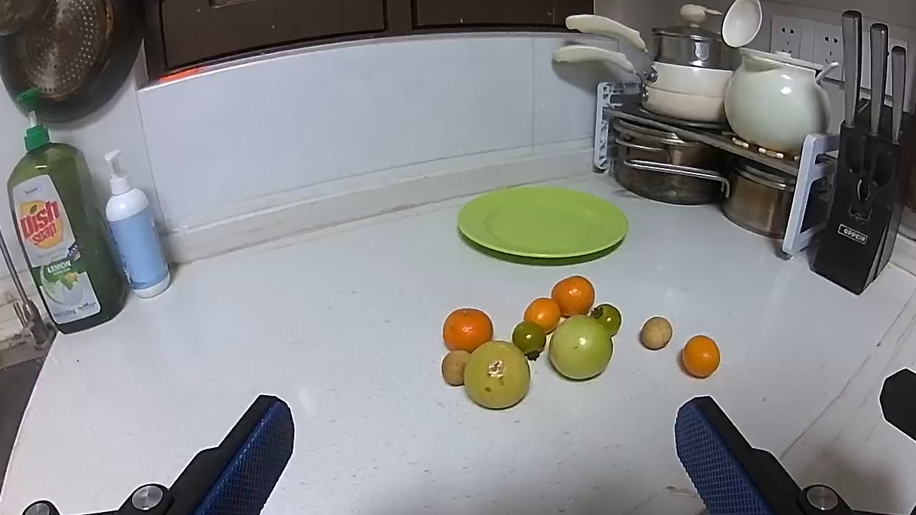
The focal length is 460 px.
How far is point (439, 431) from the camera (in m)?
0.31
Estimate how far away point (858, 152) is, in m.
0.39
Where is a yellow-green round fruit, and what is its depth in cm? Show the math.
Pixel: (496, 373)
Endpoints: (497, 341), (497, 409)
Apparent size = 409 - 341 = 68 px
Actual size ≈ 4.9 cm
Depth = focal length × actual size / apparent size = 460 × 4.9 / 68 = 33.1 cm
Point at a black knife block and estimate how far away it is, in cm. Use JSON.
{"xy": [860, 230], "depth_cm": 42.5}
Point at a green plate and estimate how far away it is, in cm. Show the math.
Pixel: (533, 223)
Endpoints: (457, 223), (627, 223)
Apparent size = 627 - 457 = 170 px
Actual size ≈ 21.8 cm
Depth = focal length × actual size / apparent size = 460 × 21.8 / 170 = 59.0 cm
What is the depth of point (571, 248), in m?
0.54
